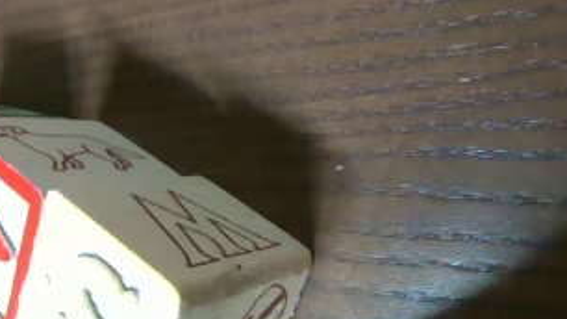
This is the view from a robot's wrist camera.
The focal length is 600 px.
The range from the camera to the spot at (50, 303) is 9cm.
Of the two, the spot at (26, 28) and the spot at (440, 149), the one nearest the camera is the spot at (440, 149).
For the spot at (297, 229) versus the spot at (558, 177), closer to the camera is the spot at (558, 177).
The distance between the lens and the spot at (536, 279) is 8cm.
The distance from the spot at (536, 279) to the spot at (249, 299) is 4cm.
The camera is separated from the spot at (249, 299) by 9cm.
